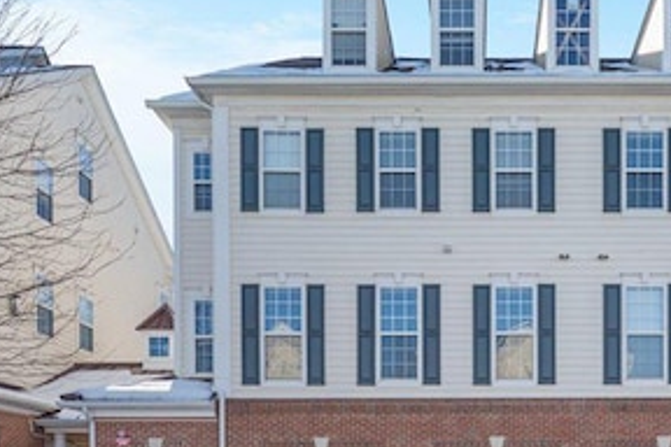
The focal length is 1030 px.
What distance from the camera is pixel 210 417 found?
69.8 ft

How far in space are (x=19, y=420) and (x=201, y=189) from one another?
7468 mm

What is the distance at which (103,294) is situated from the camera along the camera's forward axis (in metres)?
32.2

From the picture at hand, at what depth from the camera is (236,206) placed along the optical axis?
2185cm

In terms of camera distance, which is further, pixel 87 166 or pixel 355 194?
pixel 87 166

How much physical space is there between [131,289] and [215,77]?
47.7ft

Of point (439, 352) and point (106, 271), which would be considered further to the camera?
point (106, 271)

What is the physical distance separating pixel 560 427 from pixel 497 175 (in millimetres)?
5344

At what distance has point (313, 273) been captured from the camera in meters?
21.5

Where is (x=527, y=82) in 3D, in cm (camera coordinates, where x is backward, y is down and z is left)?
(-2097, -290, -393)

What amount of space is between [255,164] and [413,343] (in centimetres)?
497

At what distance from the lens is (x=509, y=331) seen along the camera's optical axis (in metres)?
20.8

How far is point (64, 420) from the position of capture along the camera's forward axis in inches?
1015

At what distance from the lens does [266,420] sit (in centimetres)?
2116

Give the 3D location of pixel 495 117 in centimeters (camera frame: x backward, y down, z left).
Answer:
(-2132, -221, -331)

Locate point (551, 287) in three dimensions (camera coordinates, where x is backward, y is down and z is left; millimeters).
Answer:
(-20739, 1302, -4403)

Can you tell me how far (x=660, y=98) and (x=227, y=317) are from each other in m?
10.0

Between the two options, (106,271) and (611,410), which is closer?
(611,410)

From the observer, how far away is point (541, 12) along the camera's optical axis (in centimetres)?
2266

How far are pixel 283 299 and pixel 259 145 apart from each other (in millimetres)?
3226

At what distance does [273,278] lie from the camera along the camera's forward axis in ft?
70.9
